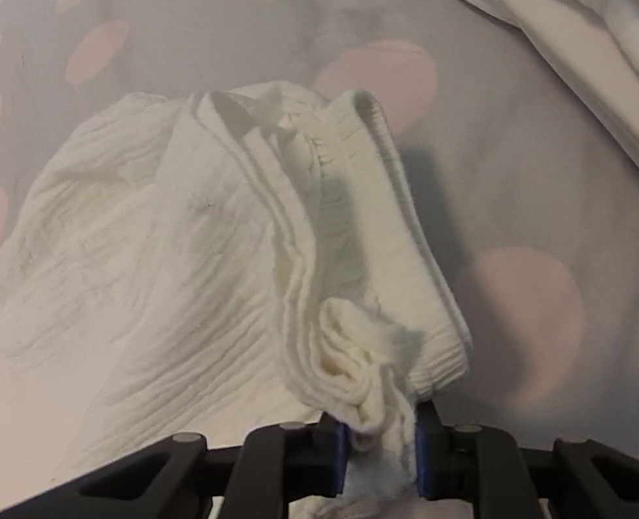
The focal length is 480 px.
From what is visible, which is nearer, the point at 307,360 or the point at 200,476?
the point at 200,476

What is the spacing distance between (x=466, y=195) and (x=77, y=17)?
1.391ft

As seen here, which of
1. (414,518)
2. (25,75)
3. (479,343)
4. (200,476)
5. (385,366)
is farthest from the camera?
(25,75)

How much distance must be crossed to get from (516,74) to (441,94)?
4.2cm

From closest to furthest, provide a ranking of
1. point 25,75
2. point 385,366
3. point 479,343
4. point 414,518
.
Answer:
point 385,366 < point 414,518 < point 479,343 < point 25,75

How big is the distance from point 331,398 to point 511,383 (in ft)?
0.374

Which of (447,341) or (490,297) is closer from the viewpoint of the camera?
(447,341)

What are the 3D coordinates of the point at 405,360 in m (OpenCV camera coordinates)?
(0.020, 0.024, 0.114)

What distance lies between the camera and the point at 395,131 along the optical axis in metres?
0.243

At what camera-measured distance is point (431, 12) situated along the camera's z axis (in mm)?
258

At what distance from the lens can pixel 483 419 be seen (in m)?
0.193

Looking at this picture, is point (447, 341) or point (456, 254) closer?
point (447, 341)

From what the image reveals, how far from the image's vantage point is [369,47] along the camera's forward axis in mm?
264

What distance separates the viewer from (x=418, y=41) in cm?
25.5

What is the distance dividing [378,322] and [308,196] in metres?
0.038

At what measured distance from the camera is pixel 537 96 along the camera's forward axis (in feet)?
0.729

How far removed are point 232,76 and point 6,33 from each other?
0.430 metres

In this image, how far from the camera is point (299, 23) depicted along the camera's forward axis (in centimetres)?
28.9

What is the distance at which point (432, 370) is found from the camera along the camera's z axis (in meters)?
0.115

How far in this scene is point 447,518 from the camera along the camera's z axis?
175 mm

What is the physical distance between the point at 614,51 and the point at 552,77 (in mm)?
71

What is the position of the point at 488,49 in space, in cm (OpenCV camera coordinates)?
(8.9, -11.7, 23.9)

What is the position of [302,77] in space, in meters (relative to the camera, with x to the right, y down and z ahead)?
(-0.012, -0.107, 0.274)
